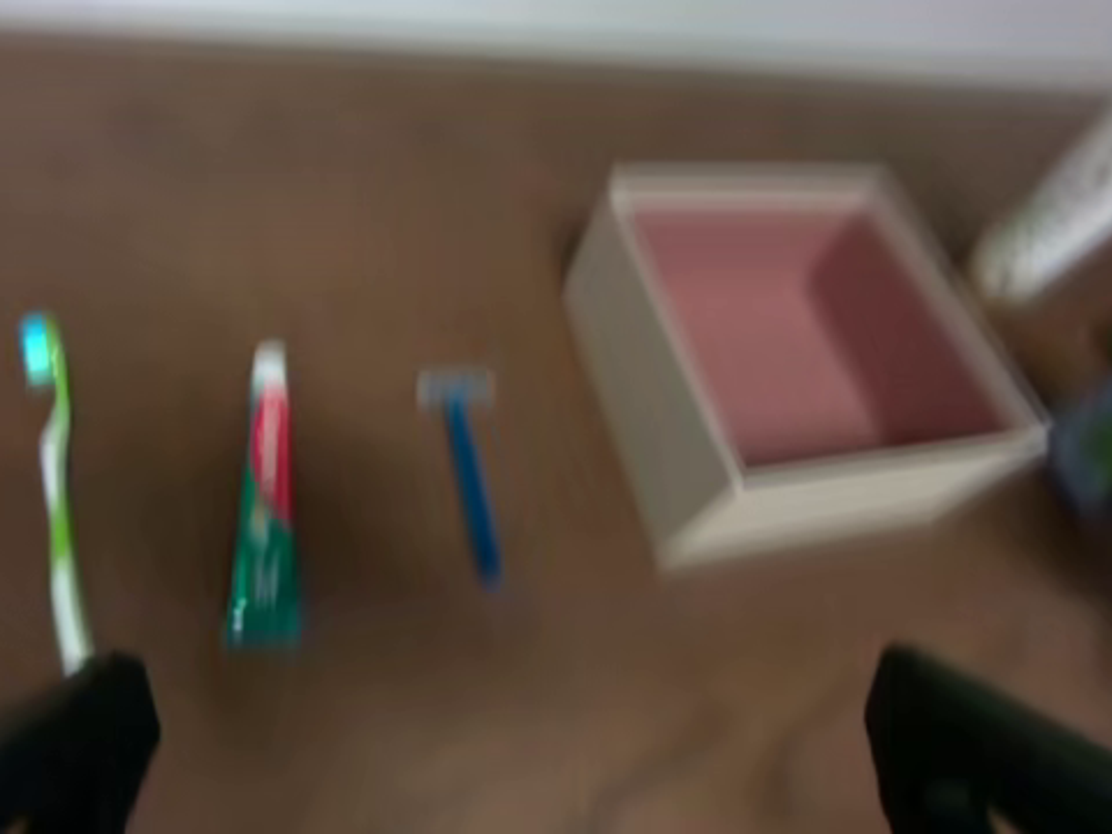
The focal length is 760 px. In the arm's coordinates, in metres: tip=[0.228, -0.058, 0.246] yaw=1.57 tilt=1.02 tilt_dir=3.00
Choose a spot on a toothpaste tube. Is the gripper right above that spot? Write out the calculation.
Toothpaste tube: pixel (262, 624)
Going straight down, the gripper lands at: (349, 817)
Gap right in the image: about -0.046 m
Gap up in the image: about 0.077 m
Image right, in the arm's axes = (cos(yaw), sin(yaw)) = (cos(1.57), sin(1.57)) = (0.001, 1.000)
Image up, in the arm's axes = (-sin(yaw), cos(yaw)) = (-1.000, 0.001)
Move = gap right * image right + gap up * image up = -0.046 * (0.001, 1.000) + 0.077 * (-1.000, 0.001) = (-0.077, -0.046) m
Goal = tip + move = (0.228, -0.058) + (-0.077, -0.046) = (0.151, -0.104) m
Length of the move = sqrt((-0.077)^2 + (-0.046)^2) = 0.090 m
Lined up (within 0.02 m)? 0.090 >= 0.02, so no
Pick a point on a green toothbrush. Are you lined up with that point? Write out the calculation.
Green toothbrush: pixel (47, 371)
Going straight down, the gripper lands at: (349, 817)
Gap right in the image: about -0.174 m
Gap up in the image: about 0.198 m
Image right, in the arm's axes = (cos(yaw), sin(yaw)) = (cos(1.57), sin(1.57)) = (0.001, 1.000)
Image up, in the arm's axes = (-sin(yaw), cos(yaw)) = (-1.000, 0.001)
Move = gap right * image right + gap up * image up = -0.174 * (0.001, 1.000) + 0.198 * (-1.000, 0.001) = (-0.198, -0.174) m
Goal = tip + move = (0.228, -0.058) + (-0.198, -0.174) = (0.030, -0.232) m
Length of the move = sqrt((-0.198)^2 + (-0.174)^2) = 0.264 m
Lined up (within 0.02 m)? 0.264 >= 0.02, so no
